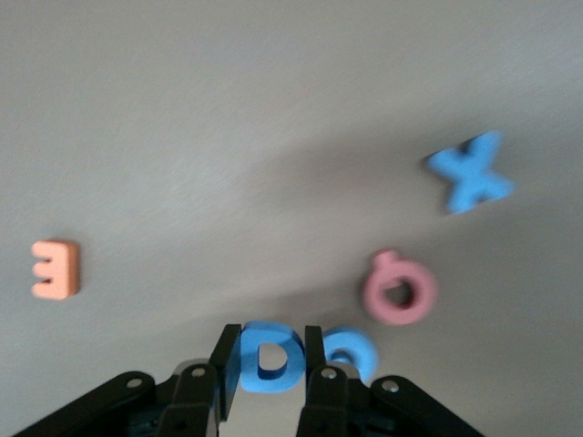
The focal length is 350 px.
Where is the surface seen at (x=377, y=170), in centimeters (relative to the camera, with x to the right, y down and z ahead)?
(4.2, -2.6, 17.7)

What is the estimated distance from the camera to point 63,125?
188 mm

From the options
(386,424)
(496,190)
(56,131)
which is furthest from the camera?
(56,131)

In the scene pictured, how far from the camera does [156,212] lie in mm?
190

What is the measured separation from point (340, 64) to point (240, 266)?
4.51 inches

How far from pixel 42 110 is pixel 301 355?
0.185 meters

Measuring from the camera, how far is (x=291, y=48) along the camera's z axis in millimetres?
172

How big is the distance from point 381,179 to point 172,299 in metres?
0.130

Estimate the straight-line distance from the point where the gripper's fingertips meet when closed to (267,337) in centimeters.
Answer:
1.8

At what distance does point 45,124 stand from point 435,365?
248mm

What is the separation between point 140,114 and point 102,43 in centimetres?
4.0

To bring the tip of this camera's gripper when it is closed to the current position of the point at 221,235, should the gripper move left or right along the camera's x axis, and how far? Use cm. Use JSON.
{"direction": "left", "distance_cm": 2.8}

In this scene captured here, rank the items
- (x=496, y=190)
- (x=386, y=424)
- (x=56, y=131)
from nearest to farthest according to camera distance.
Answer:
(x=386, y=424)
(x=496, y=190)
(x=56, y=131)

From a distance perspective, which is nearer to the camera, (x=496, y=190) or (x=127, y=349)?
(x=496, y=190)

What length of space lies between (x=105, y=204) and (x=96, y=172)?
0.70 inches

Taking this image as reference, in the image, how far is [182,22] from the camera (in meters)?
0.175

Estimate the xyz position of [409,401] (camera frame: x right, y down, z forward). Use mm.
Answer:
(33, 52, 102)

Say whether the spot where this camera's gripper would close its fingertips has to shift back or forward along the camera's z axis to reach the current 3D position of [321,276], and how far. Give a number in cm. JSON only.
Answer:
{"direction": "forward", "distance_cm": 2.3}

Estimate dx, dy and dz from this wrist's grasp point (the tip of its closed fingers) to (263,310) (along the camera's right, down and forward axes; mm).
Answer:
(-6, -14, 29)

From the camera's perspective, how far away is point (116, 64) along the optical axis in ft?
0.592

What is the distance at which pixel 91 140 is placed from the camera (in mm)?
188

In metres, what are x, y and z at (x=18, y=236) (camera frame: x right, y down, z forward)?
(-0.157, 0.008, 0.199)

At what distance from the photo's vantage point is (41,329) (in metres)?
0.207

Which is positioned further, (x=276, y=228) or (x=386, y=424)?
(x=276, y=228)

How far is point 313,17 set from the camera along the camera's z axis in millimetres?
169

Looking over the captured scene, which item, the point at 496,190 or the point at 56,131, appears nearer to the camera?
the point at 496,190

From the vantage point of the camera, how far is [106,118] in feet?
0.607
